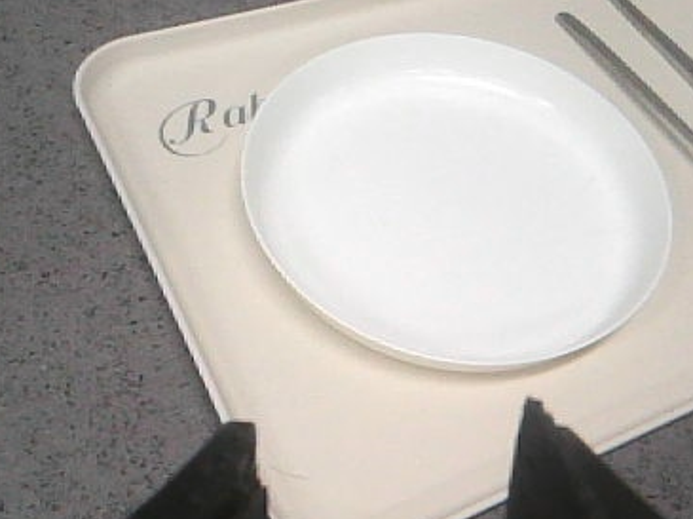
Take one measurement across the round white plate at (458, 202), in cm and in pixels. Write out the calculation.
Real size: about 18.1 cm
Edges: (250, 133), (661, 271)
Size in the image = sqrt((661 - 250)^2 + (271 - 133)^2) = 434 px
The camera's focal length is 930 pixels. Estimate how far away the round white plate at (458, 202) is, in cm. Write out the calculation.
Distance from the camera = focal length * real size / size in the image = 930 * 18.1 / 434 = 38.8 cm
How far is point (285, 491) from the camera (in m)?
0.319
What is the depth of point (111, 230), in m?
0.377
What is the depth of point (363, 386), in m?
0.348
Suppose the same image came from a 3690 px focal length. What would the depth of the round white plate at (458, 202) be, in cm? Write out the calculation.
Distance from the camera = focal length * real size / size in the image = 3690 * 18.1 / 434 = 153.9 cm
